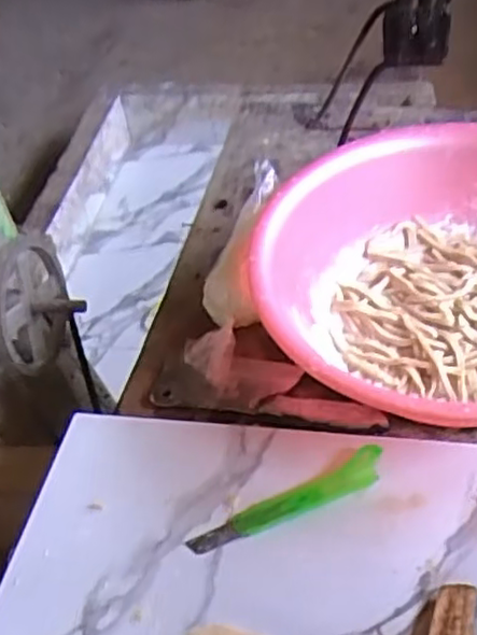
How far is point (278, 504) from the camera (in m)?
0.64
